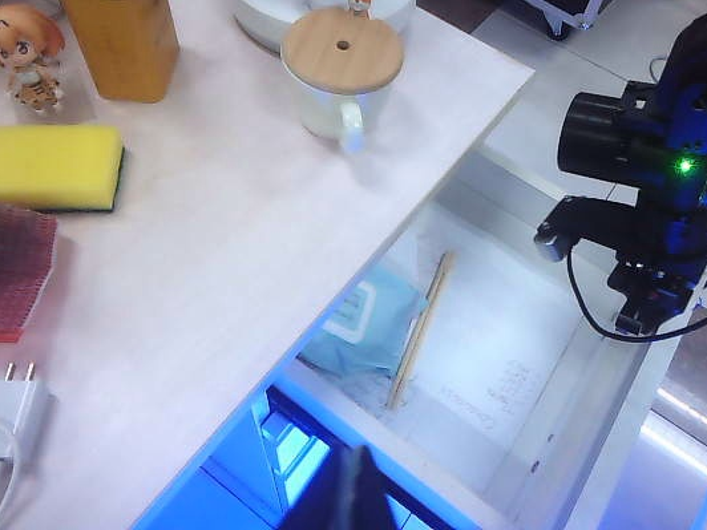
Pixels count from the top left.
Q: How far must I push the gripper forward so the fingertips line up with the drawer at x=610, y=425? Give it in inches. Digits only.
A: 10.9
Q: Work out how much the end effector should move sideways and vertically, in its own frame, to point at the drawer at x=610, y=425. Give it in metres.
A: right 0.168 and down 0.304
